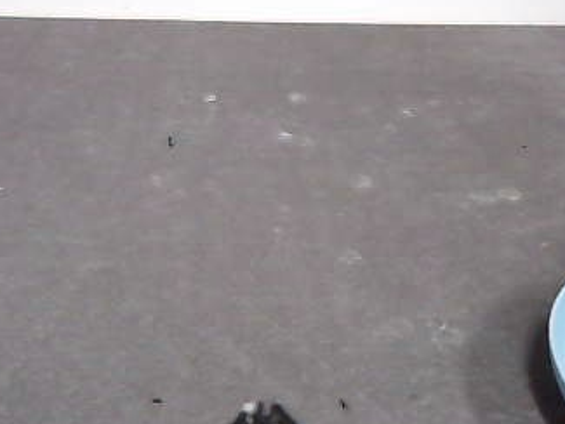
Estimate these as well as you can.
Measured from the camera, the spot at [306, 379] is 0.316 m away.
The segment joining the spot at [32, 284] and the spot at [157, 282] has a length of 0.058 m.
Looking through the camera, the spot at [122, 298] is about 0.358 m away.
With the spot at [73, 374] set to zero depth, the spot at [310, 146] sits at 0.210 m.
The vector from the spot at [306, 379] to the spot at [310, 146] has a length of 0.232 m.
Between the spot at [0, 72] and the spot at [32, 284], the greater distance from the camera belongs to the spot at [0, 72].
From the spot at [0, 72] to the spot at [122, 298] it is 0.320 m.
